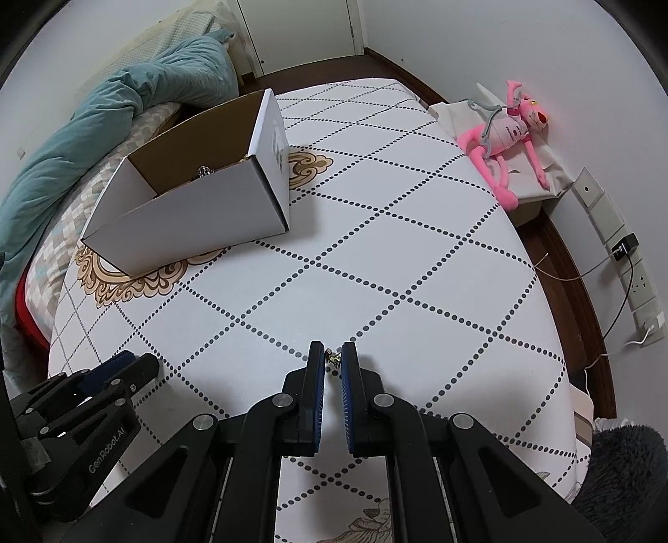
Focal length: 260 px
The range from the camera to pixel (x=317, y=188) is 20 cm.
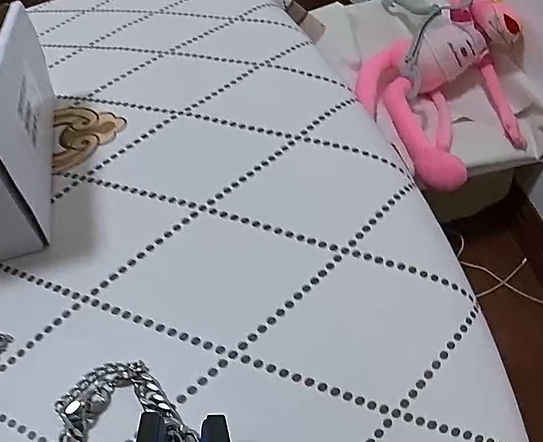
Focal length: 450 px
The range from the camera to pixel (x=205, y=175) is 21 cm.
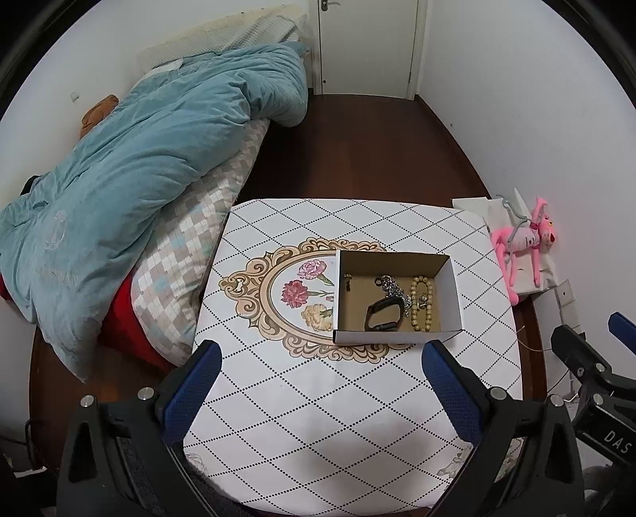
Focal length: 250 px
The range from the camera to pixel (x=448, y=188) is 116 cm.
